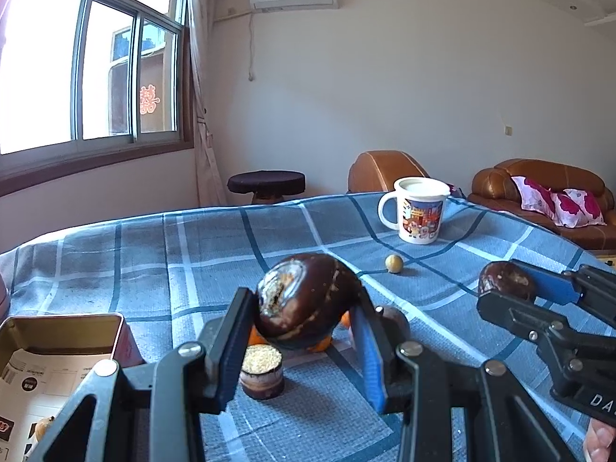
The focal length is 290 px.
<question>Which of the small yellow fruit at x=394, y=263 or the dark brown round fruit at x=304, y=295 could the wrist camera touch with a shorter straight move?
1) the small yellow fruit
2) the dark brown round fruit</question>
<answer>2</answer>
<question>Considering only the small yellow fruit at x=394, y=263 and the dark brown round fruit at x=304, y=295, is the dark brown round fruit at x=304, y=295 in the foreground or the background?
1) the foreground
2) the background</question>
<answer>1</answer>
